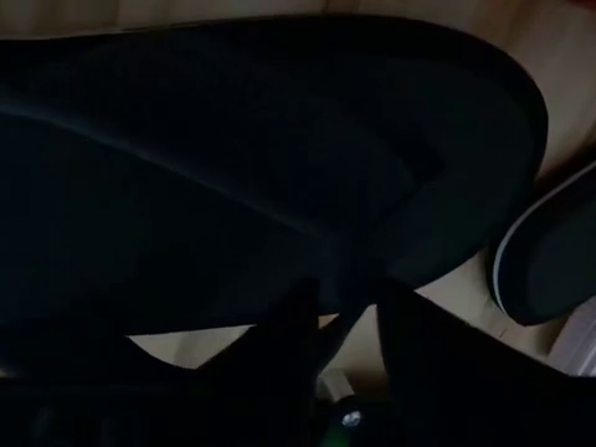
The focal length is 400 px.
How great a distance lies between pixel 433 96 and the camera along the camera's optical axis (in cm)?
12.9

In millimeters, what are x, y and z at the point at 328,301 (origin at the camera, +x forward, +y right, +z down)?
(160, 12, 31)

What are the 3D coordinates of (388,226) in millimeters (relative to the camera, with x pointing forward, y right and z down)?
(149, 34, 1)

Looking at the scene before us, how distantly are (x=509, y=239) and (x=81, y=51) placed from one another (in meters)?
0.172

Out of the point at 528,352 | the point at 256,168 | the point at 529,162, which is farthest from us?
the point at 528,352

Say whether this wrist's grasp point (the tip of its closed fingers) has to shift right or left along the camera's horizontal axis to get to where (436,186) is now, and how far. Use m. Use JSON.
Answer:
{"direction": "right", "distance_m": 0.037}

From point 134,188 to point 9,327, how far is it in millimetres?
58

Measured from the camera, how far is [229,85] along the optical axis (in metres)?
0.110

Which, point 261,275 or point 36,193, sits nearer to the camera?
point 36,193

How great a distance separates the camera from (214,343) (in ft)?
0.532

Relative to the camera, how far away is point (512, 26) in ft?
0.465

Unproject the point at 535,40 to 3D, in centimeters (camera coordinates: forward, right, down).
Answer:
(14.7, 8.9, -6.9)

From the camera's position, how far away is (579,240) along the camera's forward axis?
0.179 m

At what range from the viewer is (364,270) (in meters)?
0.158

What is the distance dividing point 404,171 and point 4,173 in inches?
4.59

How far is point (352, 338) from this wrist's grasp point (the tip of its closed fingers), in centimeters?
8.6

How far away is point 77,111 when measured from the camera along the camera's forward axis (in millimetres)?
101

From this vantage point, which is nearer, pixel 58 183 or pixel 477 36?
pixel 58 183

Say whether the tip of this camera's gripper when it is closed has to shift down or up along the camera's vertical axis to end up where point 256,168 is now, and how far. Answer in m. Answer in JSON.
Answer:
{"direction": "up", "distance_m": 0.037}

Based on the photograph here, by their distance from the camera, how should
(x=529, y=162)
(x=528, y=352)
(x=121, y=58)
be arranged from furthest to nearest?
1. (x=528, y=352)
2. (x=529, y=162)
3. (x=121, y=58)

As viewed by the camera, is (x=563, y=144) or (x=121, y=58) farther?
(x=563, y=144)

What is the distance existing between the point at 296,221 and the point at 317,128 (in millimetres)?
32

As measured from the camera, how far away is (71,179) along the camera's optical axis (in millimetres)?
108

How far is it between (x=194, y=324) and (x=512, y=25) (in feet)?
0.514

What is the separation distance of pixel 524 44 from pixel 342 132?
8.3 centimetres

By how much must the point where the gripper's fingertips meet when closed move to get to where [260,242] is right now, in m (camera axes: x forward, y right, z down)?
(0.028, -0.026, -0.014)

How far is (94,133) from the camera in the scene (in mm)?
105
